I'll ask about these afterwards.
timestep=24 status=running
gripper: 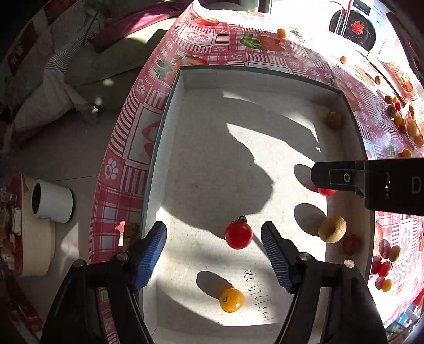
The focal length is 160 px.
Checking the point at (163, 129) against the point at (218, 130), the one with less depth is the point at (163, 129).
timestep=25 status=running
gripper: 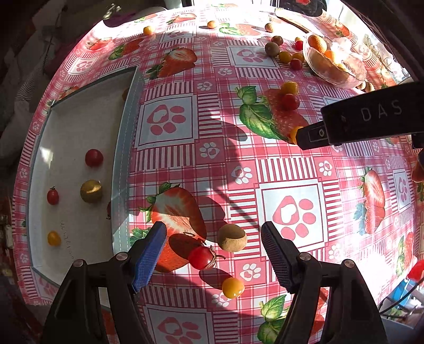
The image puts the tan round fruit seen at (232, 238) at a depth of 12.4 cm.
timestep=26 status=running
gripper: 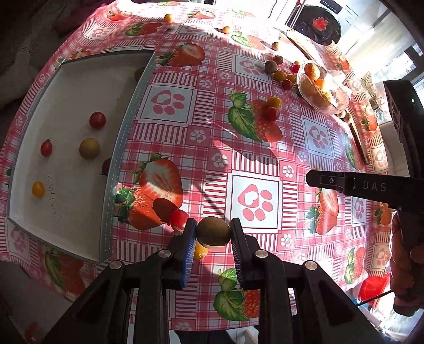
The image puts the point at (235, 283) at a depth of 17.1 cm.
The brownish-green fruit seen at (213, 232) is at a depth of 10.7 cm.
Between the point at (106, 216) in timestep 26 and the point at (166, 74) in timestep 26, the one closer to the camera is the point at (106, 216) in timestep 26.
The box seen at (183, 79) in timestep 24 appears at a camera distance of 16.9 cm.
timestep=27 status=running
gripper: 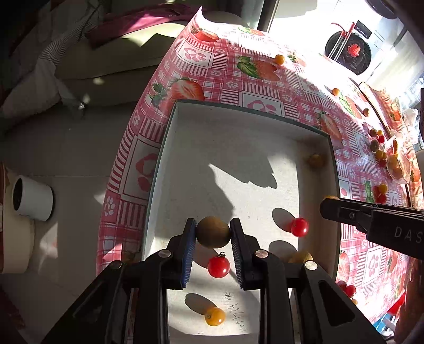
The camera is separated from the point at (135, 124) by 15.6 cm.
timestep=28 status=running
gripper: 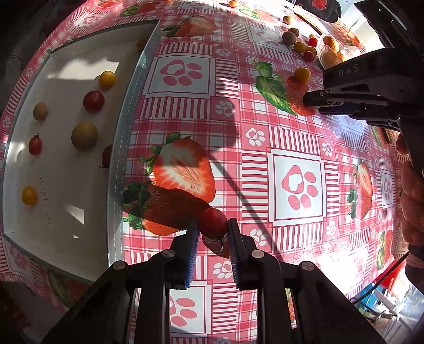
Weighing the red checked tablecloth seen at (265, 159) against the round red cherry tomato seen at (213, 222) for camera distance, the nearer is the round red cherry tomato.
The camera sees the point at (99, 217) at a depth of 11.9 cm.
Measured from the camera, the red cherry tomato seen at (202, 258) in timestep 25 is 12.5 cm away.
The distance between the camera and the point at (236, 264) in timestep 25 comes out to 13.8 cm.
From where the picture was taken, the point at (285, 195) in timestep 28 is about 14.7 cm away.
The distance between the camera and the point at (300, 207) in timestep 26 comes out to 20.8 cm.
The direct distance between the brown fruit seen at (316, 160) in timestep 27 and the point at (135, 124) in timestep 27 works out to 22.9 cm.
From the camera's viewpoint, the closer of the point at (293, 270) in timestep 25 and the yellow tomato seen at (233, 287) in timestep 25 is the point at (293, 270) in timestep 25.
